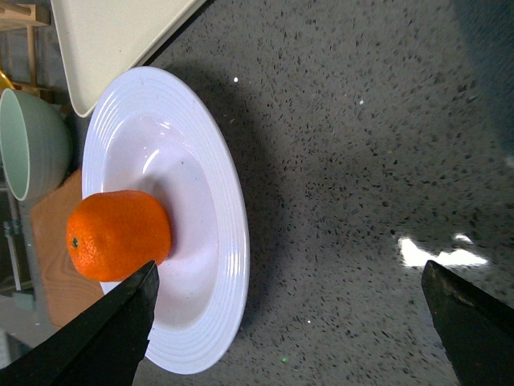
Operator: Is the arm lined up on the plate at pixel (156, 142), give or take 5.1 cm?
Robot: No
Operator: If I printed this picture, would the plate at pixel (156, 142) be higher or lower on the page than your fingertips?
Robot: Higher
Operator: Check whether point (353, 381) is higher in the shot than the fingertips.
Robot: No
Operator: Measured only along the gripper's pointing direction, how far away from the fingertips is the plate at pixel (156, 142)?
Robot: 16.4 cm
